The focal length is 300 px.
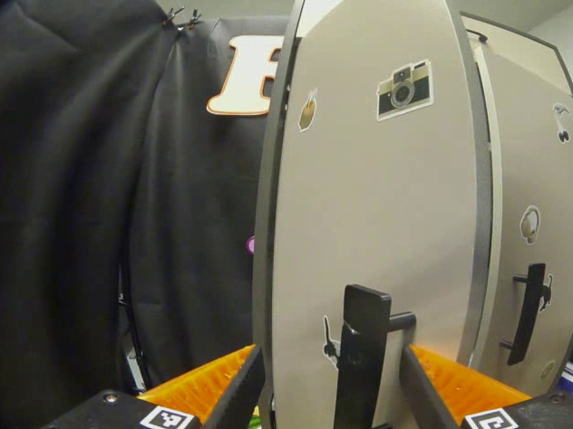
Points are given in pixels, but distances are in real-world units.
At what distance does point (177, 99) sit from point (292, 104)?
49.7 cm

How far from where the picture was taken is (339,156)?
20.8 centimetres

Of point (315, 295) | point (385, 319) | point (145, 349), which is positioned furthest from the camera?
point (145, 349)

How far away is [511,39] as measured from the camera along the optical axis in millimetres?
304

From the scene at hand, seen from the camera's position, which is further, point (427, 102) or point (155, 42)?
point (155, 42)

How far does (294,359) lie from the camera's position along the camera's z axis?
24.8cm

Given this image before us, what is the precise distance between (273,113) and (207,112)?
15.95 inches

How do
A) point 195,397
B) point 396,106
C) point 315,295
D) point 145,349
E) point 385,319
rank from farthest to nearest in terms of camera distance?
point 145,349 → point 315,295 → point 396,106 → point 385,319 → point 195,397

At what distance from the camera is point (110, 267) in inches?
19.90

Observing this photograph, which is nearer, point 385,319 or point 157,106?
point 385,319

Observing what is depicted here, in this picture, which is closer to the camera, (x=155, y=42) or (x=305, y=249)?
(x=305, y=249)

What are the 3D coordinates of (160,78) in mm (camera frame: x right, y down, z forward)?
(-346, -402, 636)

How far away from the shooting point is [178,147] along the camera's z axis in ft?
2.102

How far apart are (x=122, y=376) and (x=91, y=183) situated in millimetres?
513

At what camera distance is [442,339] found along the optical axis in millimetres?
110

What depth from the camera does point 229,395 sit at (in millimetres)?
87

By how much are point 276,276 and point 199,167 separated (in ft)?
1.473

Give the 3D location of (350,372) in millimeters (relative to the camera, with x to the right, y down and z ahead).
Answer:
(30, 94, 127)

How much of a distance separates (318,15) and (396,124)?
0.344 m

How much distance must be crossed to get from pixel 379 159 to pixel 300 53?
0.248 meters

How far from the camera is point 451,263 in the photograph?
0.113m

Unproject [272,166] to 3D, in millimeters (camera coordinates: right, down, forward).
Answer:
(-16, -59, 306)

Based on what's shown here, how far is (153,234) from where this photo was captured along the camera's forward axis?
0.602m
